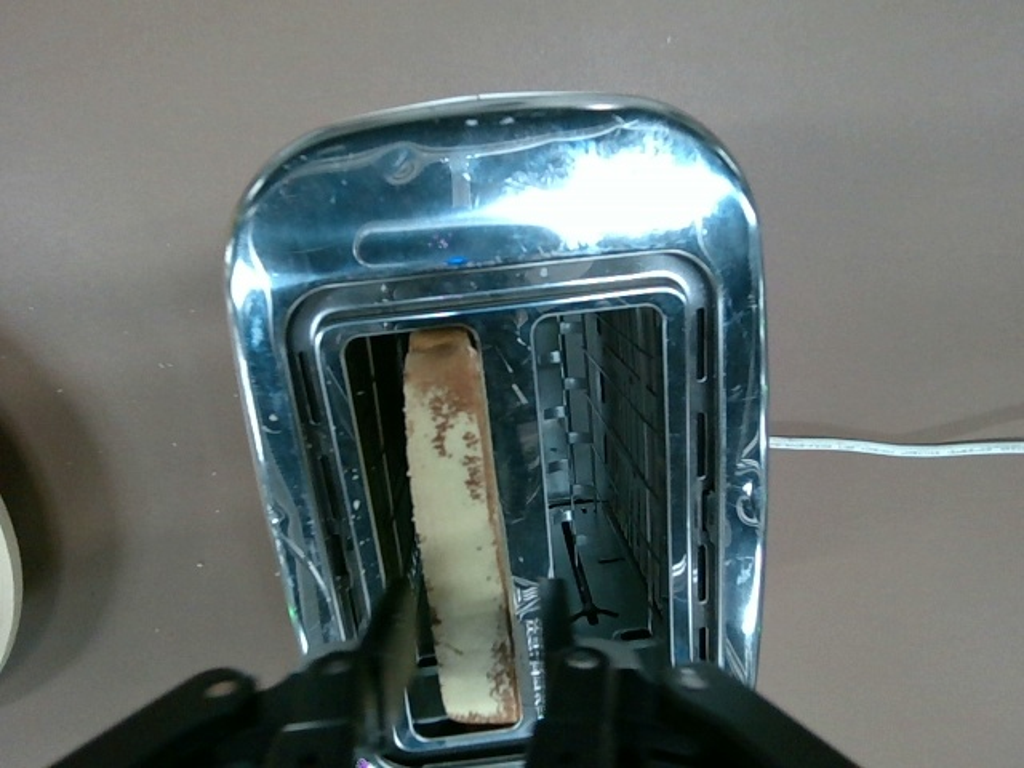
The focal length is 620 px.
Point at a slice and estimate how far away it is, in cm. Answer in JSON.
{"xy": [456, 511], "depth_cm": 14.6}
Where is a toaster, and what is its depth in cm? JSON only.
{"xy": [573, 228], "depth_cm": 16.1}
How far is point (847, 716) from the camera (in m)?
0.454
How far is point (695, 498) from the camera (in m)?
0.197
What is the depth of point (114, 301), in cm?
33.4
